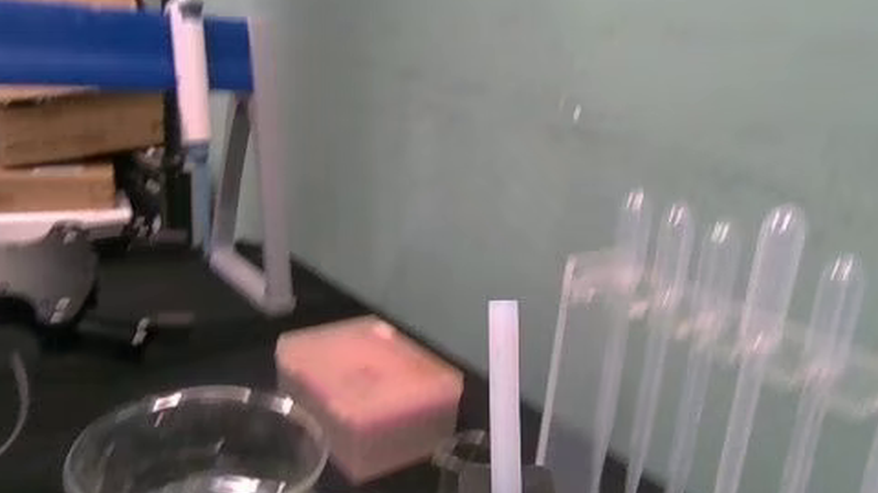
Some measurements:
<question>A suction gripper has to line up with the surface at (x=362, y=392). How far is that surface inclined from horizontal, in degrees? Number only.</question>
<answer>4</answer>
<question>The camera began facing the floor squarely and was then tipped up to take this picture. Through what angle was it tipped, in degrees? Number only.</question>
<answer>72</answer>
